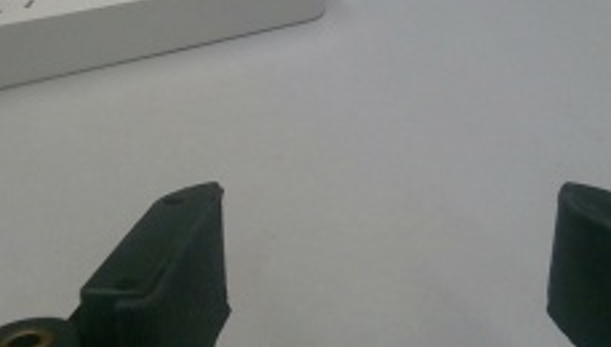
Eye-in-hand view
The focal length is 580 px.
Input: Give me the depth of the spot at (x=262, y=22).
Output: 31.0 centimetres.
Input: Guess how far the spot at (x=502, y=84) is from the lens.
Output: 29.3 centimetres.
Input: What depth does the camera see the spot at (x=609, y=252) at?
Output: 8.4 centimetres.
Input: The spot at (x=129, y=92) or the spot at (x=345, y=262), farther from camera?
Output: The spot at (x=129, y=92).
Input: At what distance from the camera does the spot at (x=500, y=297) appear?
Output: 20.0 centimetres.
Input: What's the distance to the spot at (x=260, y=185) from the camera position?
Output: 23.3 centimetres.
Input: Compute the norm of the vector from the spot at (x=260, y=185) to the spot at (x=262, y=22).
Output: 11.4 centimetres.
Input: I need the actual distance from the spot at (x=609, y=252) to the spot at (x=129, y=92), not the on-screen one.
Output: 23.1 centimetres.
